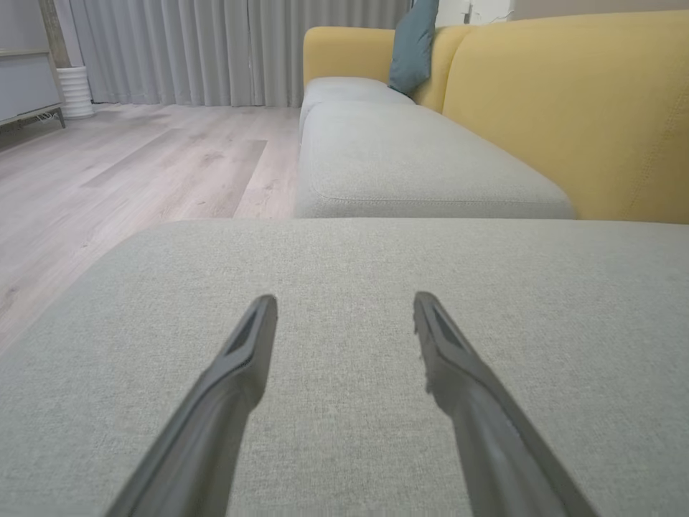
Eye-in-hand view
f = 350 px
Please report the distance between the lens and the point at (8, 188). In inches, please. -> around 59.1 inches
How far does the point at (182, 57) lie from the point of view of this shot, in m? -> around 3.299 metres
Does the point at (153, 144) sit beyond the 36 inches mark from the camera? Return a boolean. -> true
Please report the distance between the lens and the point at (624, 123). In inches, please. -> around 25.5 inches
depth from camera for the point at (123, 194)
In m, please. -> around 1.480 metres
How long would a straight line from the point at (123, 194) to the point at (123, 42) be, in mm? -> around 2646 millimetres
